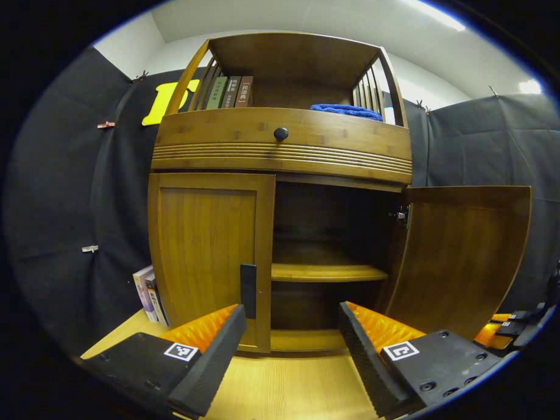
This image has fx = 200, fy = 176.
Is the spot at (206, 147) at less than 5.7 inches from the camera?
nope
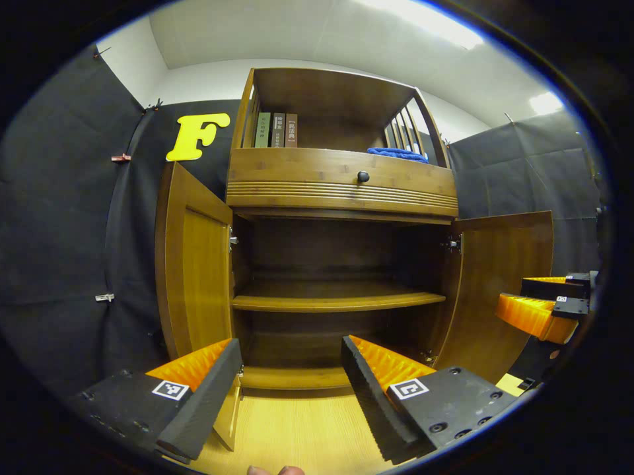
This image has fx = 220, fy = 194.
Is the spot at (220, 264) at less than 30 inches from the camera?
yep
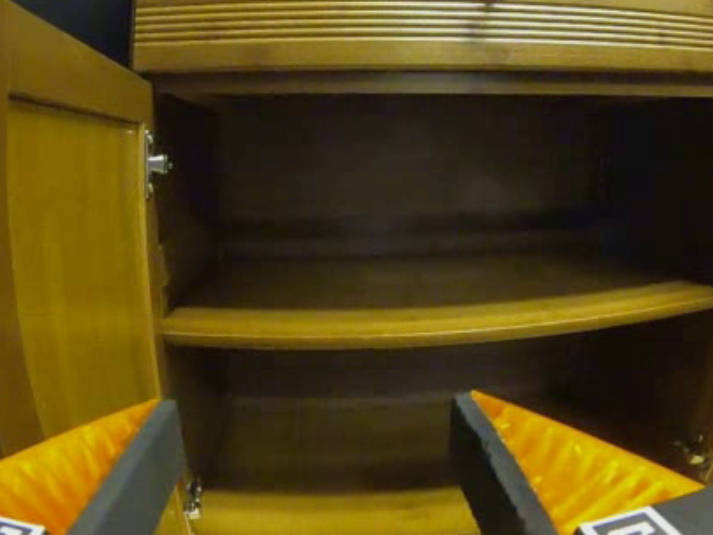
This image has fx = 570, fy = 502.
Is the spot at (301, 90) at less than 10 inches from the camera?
nope
